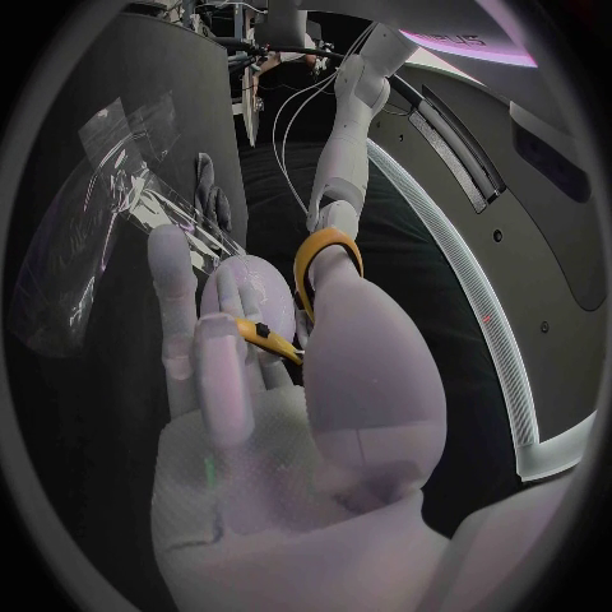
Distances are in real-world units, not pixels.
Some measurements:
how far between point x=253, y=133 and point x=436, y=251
Roughly 6.1 feet in a straight line.
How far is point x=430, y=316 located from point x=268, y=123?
That's roughly 8.8 feet.
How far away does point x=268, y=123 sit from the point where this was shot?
Somewhere near 6.2 feet.
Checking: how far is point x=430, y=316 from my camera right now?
Depth: 3.2 feet.
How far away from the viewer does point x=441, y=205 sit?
About 3.8 feet from the camera.
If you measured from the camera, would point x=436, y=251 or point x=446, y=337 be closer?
Going with point x=446, y=337.
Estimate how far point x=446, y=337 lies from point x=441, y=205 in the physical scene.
roughly 3.2 feet
